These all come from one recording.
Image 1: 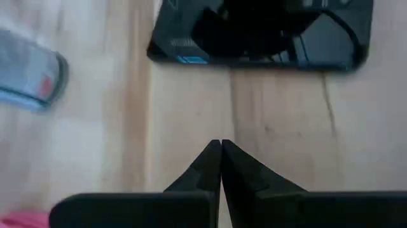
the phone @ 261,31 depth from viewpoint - 14.4cm
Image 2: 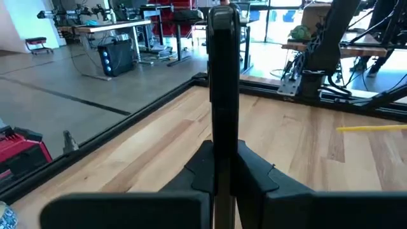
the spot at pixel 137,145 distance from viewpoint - 43.0cm
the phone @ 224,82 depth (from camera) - 7.9cm
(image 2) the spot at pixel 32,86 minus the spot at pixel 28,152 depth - 191.1cm
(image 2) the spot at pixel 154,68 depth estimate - 379.6cm
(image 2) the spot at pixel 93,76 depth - 344.0cm
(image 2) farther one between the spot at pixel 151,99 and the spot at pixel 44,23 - the spot at pixel 44,23
